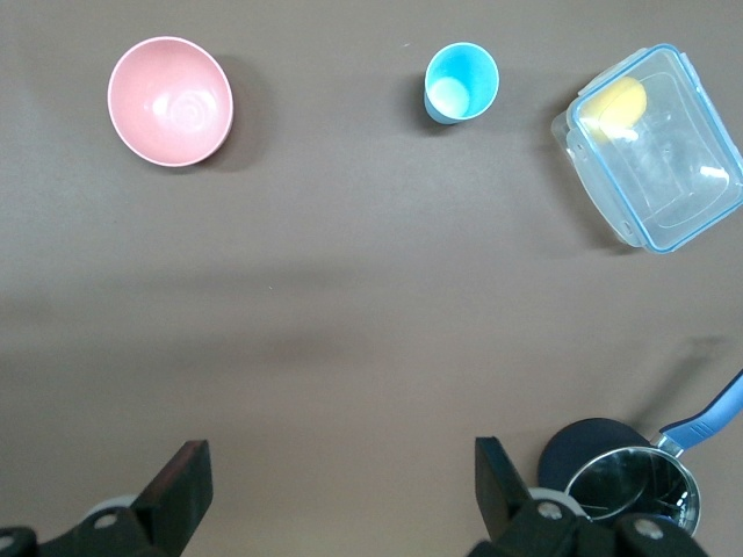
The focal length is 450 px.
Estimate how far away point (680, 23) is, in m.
0.526
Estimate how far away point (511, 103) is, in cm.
53.7
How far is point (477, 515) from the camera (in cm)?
62.4
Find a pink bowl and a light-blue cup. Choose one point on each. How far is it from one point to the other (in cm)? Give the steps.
Pink bowl: pixel (171, 109), depth ≈ 52.0 cm
Light-blue cup: pixel (462, 80), depth ≈ 52.5 cm
Gap in the image plane ≈ 34.2 cm
Depth gap = 52.5 − 52.0 = 0.5 cm
Straight-line distance = √(gap in the image plane² + depth gap²) = √(34.2² + 0.5²) = 34.2 cm
